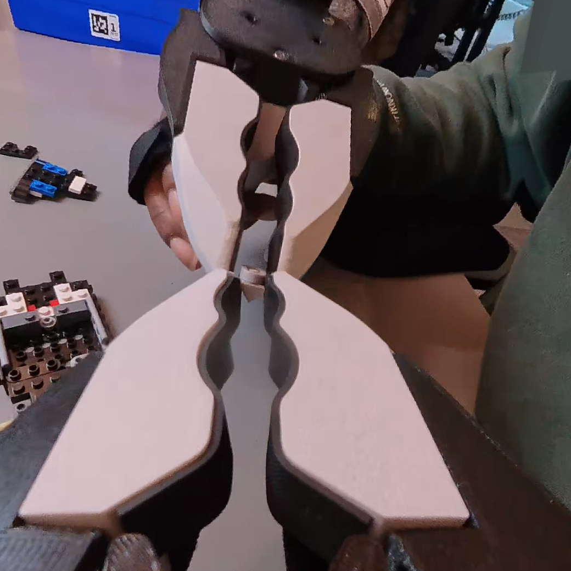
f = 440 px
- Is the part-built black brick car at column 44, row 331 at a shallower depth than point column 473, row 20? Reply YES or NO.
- YES
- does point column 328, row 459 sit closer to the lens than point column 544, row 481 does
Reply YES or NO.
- YES
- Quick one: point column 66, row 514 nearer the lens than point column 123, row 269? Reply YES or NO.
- YES
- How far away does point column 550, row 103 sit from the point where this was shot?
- ~30.5 centimetres
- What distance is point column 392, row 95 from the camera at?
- ~32.8 centimetres
